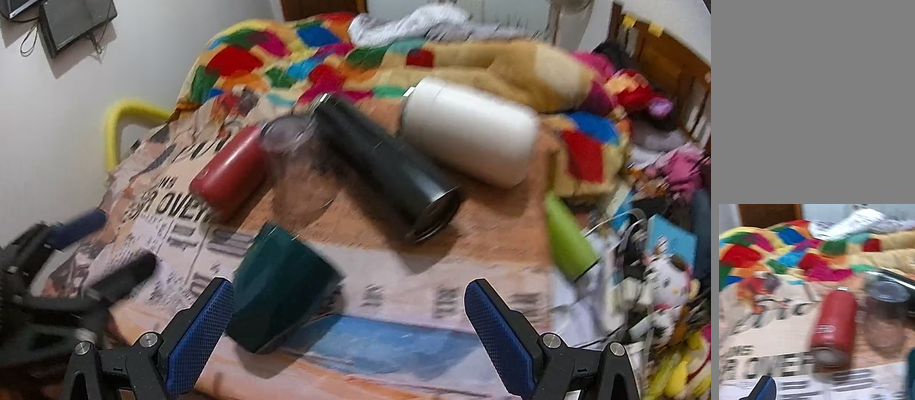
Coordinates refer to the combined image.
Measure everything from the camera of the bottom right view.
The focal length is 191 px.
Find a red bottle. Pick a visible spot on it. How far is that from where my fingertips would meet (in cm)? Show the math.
Where the fingertips would meet: at (844, 376), depth: about 13.1 cm
Red bottle: at (835, 328), depth: about 23.5 cm
Ahead = object depth - fingertip depth = 23.5 - 13.1 = 10.4 cm
Right of the fingertips: about -1.2 cm
Down from the fingertips: about -3.2 cm
Distance = sqrt(ahead^2 + right^2 + down^2) = sqrt(10.4^2 + (-1.2)^2 + (-3.2)^2) = 10.9 cm
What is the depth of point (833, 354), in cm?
23.1
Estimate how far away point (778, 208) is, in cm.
210.6
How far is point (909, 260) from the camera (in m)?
0.62
